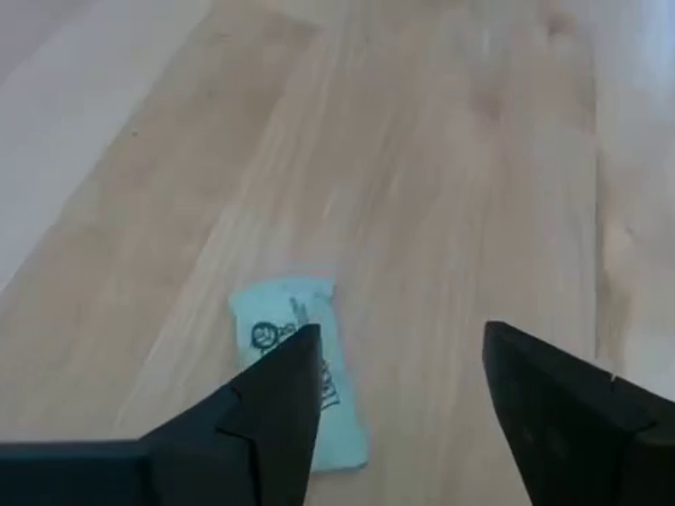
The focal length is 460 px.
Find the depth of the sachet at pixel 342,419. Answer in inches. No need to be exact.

5 inches

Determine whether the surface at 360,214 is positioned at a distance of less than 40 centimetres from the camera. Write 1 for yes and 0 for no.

1

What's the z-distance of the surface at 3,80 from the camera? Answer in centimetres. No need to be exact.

16 centimetres

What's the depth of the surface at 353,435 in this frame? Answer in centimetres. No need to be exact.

12 centimetres

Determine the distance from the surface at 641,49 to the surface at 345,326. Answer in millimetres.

216 millimetres

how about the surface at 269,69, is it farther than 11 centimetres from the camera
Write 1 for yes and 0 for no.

1

